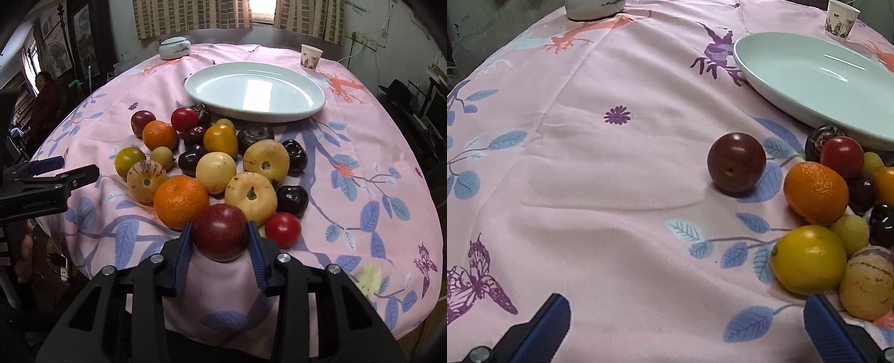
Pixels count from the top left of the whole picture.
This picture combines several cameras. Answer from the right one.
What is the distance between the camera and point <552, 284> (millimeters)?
Point <552, 284> appears at a camera distance of 144 mm.
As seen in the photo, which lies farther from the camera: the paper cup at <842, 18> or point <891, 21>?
Comparing how far the paper cup at <842, 18> and point <891, 21> are from the camera, the farther is point <891, 21>.
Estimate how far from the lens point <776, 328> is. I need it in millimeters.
The camera is separated from point <776, 328> by 120 mm.
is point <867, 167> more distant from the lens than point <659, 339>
Yes.
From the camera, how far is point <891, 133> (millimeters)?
Point <891, 133> appears at a camera distance of 245 mm.
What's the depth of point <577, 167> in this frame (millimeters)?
Point <577, 167> has a depth from the camera of 214 mm.
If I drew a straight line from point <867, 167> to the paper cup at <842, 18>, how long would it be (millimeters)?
The actual distance between point <867, 167> and the paper cup at <842, 18> is close to 450 mm.
